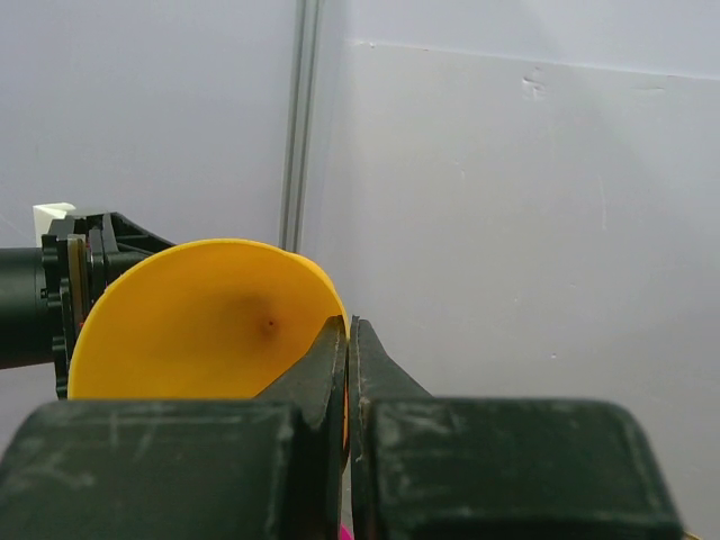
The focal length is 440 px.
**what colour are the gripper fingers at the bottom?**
dark grey, almost black

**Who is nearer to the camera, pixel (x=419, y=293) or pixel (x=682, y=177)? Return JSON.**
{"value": "pixel (x=682, y=177)"}

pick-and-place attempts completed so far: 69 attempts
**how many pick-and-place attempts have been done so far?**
69 attempts have been completed so far.

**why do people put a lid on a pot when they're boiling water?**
A lid traps the heat, so the water boils faster and uses less energy.

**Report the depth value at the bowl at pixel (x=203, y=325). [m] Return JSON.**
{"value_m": 0.157}

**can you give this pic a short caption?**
A robot gripper pinches the rim of a rounded, hollow object in front of a plain, scuffed wall.

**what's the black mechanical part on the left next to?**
It's right next to the yellow hollow object.

